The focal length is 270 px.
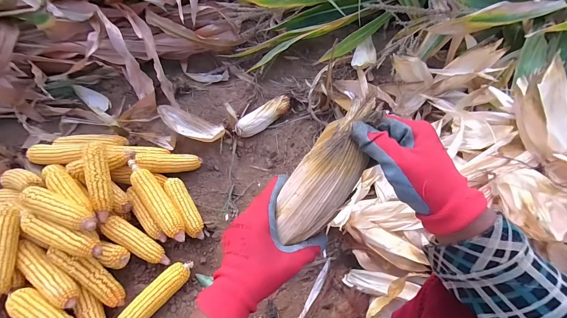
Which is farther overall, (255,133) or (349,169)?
(255,133)

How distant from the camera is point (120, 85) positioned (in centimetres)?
100.5

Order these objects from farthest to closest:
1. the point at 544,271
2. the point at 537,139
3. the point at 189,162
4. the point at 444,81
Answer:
the point at 444,81
the point at 189,162
the point at 537,139
the point at 544,271

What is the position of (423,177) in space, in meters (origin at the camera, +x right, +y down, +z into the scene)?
(0.123, 0.016, 0.240)

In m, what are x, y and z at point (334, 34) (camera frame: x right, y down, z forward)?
(0.214, -0.522, 1.144)

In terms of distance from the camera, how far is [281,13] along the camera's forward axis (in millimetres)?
1144

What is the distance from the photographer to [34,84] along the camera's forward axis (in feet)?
2.96

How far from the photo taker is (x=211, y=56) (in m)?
1.10

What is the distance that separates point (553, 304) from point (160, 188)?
0.75m

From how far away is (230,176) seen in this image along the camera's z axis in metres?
0.85

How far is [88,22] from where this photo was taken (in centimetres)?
95.6

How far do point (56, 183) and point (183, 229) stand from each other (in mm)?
327

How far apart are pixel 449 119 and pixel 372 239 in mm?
456

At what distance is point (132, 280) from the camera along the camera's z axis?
679 millimetres

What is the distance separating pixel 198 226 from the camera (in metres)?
0.73

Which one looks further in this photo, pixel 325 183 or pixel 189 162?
pixel 189 162

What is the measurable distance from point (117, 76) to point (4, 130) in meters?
0.42

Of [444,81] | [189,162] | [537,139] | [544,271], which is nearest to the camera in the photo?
[544,271]

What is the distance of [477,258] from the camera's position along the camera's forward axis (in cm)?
24.7

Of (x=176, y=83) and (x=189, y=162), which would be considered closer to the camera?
(x=189, y=162)

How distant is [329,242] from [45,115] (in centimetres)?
106.8

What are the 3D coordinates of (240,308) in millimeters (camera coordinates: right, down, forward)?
(-40, 140, 254)

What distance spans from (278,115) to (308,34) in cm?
35.8
